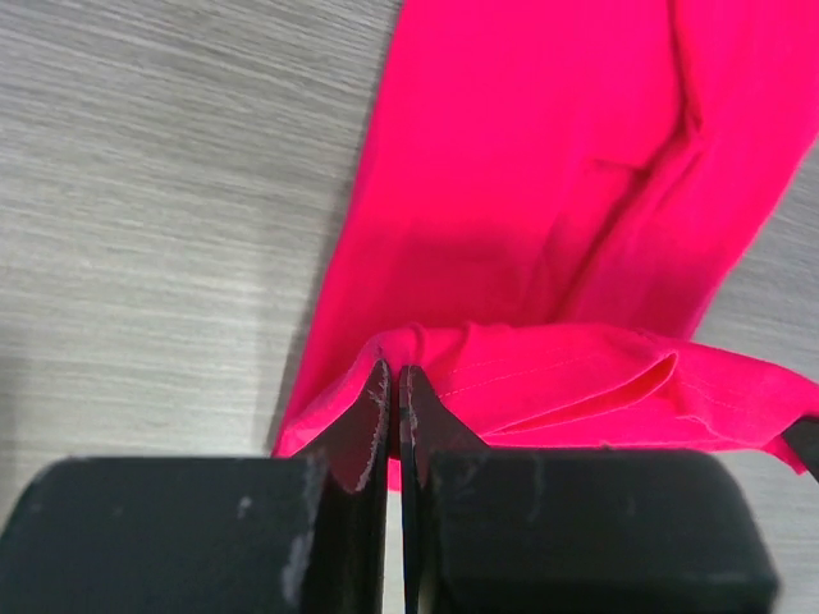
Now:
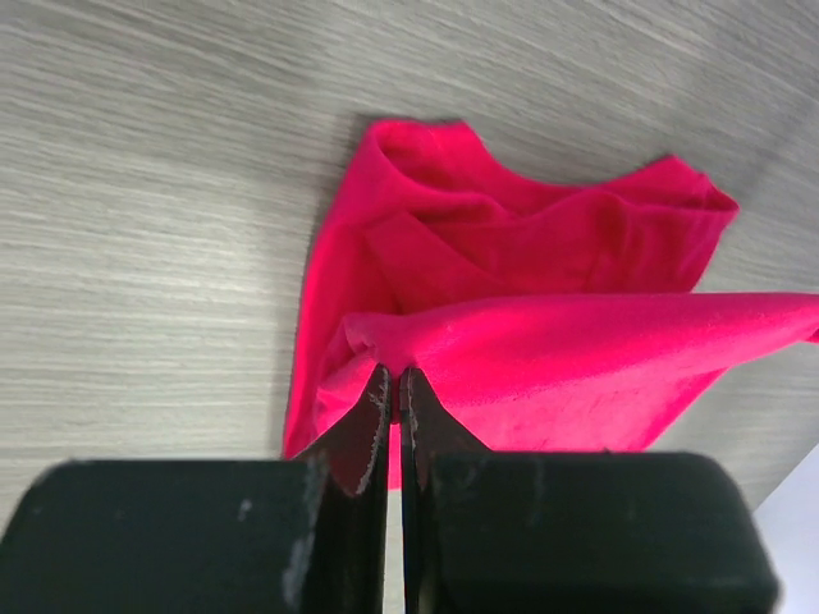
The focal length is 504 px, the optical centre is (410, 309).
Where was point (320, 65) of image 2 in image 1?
[338, 76]
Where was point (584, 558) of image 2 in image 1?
on the gripper
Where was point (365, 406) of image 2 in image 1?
on the gripper
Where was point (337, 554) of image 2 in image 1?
on the gripper
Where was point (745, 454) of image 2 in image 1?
out of view
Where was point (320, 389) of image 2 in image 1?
hidden
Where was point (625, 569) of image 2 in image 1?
on the gripper
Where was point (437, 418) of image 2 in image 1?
on the gripper
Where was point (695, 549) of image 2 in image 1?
on the gripper
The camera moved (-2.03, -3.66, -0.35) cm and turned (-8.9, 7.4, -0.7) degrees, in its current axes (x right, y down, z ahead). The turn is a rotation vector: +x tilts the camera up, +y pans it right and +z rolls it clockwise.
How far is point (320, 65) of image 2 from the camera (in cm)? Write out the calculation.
Same point in image 1: (338, 76)
Lens distortion: small
With the camera's turn undone = (338, 76) rotated by (8.9, -7.4, 0.7) degrees = (264, -38)
Disparity in y = -38 − 65 = -103 px
Pixels from centre = -38 − 309 = -347 px
Depth = (focal length × move down − pixels from centre × move ahead) / disparity = (504 × (-3.66) − (-347) × (-0.35)) / (-103) = (-1844.64 − 121.45) / (-103) = -1966.09 / (-103) = 19.1 cm
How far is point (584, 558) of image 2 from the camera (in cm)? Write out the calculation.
Same point in image 1: it moves with the camera, so can't triangulate
Depth by eye ≈ 3.0 cm
